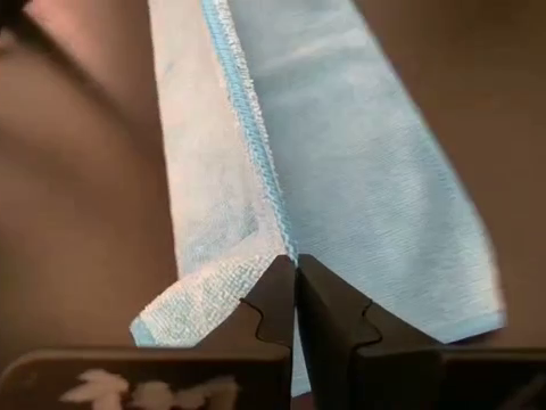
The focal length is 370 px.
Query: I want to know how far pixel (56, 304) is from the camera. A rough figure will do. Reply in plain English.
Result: In this image, the depth of pixel (56, 304) is roughly 0.26 m.
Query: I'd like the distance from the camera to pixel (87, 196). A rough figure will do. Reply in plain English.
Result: Relative to the camera, pixel (87, 196) sits at a depth of 0.29 m.
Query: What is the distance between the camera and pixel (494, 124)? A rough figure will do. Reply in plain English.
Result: Relative to the camera, pixel (494, 124) sits at a depth of 0.18 m.
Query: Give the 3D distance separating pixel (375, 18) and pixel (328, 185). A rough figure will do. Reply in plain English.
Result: A straight line from pixel (375, 18) to pixel (328, 185) would be 0.12 m long.
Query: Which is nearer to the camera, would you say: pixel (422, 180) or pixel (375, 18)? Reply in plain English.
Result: Measured from the camera, the closer of pixel (422, 180) and pixel (375, 18) is pixel (422, 180).
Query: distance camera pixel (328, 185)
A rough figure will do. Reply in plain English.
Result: The camera is separated from pixel (328, 185) by 0.19 m.
